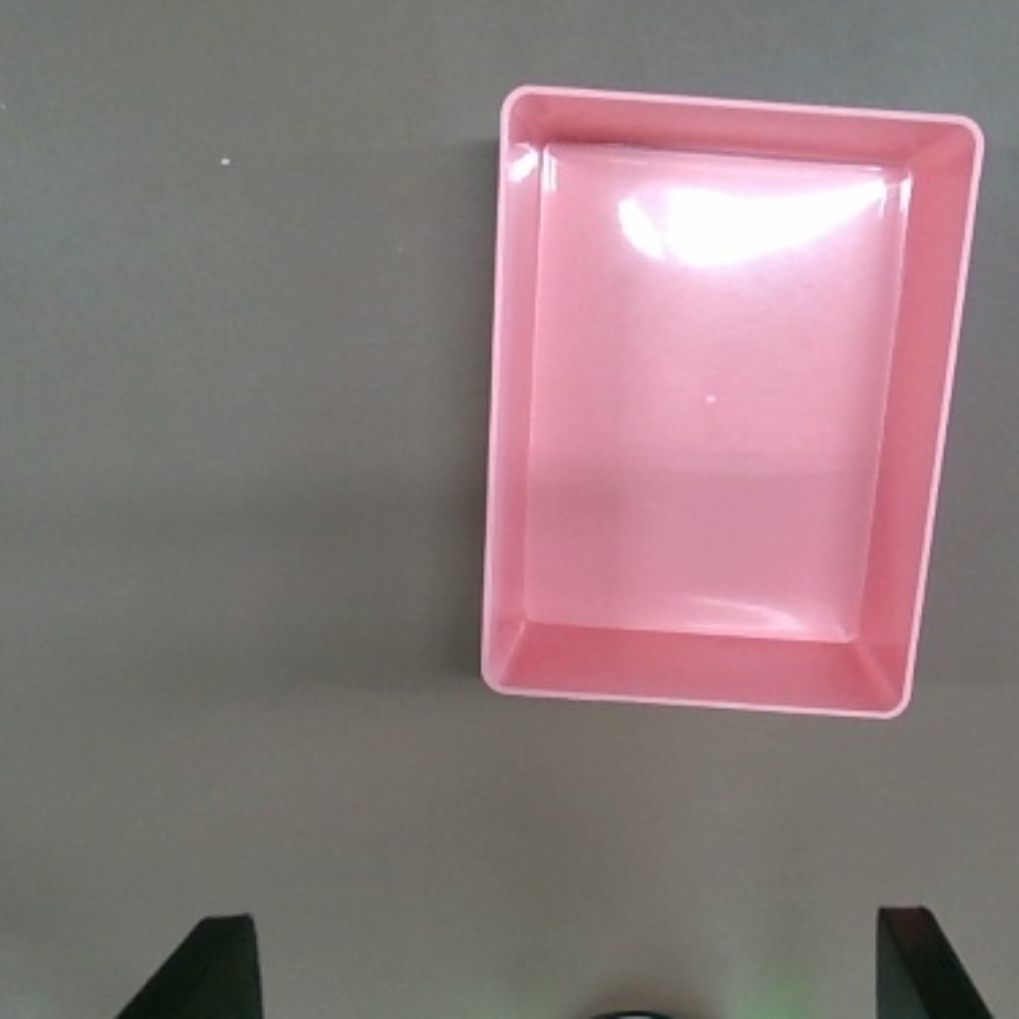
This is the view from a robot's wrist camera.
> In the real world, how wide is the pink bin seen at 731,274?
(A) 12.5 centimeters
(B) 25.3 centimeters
B
